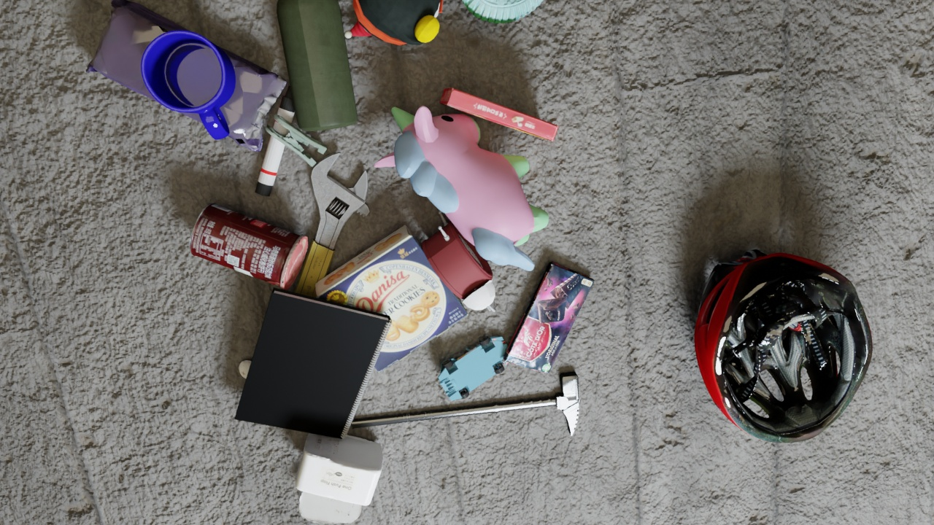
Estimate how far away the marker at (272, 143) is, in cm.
81.7
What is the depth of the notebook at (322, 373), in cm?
85.8
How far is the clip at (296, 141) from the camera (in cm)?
80.5
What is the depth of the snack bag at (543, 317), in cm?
92.2
